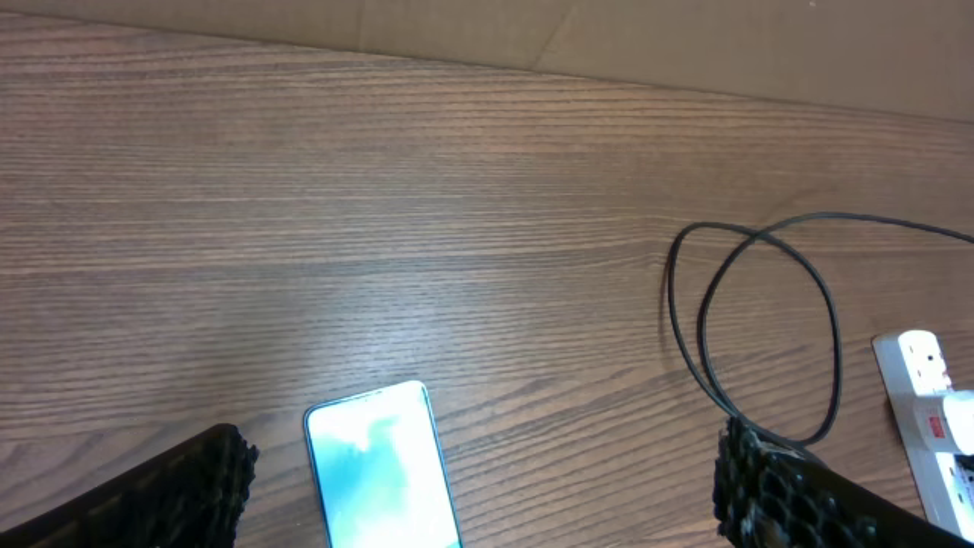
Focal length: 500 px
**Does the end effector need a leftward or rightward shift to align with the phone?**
left

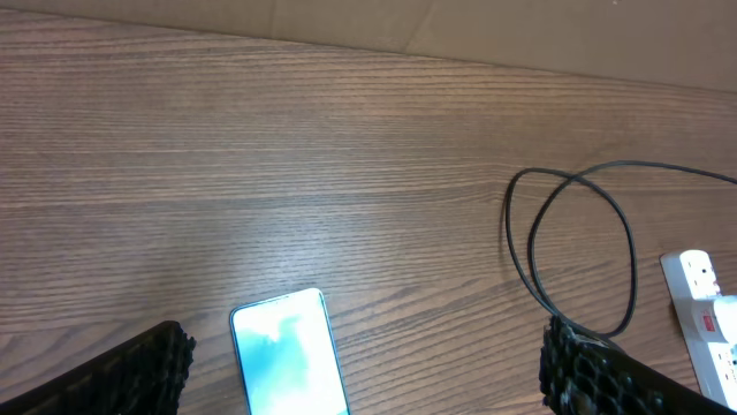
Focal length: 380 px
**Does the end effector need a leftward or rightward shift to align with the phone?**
left

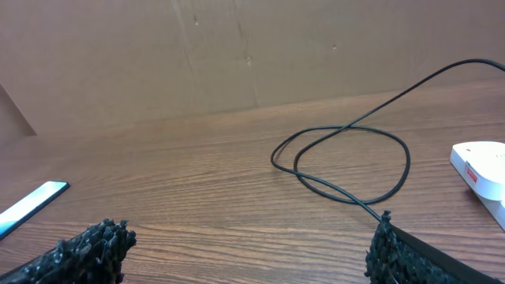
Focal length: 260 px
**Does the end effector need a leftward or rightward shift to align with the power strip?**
right

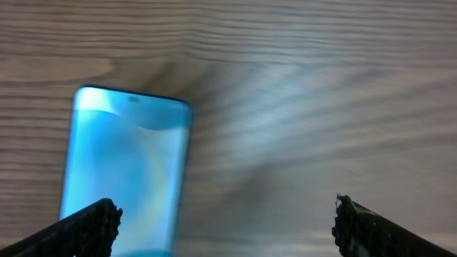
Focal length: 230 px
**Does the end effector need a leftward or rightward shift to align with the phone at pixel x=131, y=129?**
left

